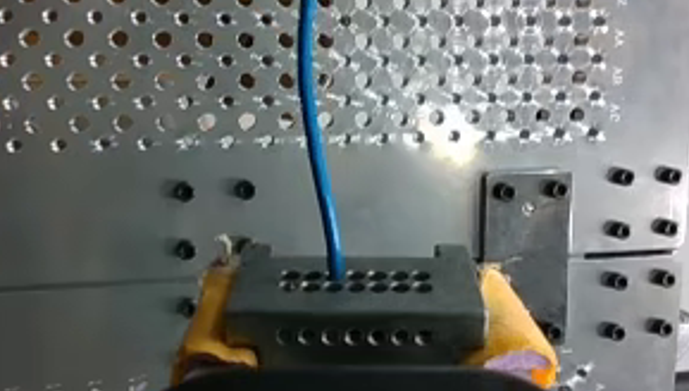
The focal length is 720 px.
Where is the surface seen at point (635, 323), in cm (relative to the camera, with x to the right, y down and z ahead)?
(17.0, 7.5, 42.2)

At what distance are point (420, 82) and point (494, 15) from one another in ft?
0.173

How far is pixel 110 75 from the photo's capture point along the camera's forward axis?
34.6cm

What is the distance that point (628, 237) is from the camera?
16.09 inches

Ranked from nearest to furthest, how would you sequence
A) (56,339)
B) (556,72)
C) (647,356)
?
(56,339) < (556,72) < (647,356)

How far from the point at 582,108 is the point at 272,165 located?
17.3cm

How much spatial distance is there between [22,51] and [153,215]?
98mm

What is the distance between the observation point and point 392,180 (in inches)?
15.01

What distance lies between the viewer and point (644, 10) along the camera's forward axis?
39.4 cm

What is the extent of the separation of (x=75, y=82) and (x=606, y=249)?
11.78 inches

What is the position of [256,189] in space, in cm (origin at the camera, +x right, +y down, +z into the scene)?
(-4.5, -0.3, 36.8)

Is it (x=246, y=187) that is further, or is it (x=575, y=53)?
(x=575, y=53)

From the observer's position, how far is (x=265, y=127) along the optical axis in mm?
364

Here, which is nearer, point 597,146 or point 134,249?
point 134,249

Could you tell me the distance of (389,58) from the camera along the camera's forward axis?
370 mm

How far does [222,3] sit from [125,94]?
65mm

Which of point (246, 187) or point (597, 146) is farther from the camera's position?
point (597, 146)

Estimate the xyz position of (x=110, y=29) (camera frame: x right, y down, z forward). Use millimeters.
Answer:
(-111, -79, 343)

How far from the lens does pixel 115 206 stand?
0.356 meters

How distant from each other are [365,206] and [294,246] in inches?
1.71

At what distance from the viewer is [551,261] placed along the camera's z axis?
1.313 ft

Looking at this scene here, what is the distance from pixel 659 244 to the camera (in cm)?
41.7

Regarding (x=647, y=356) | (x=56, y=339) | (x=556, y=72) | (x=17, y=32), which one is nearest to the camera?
(x=17, y=32)
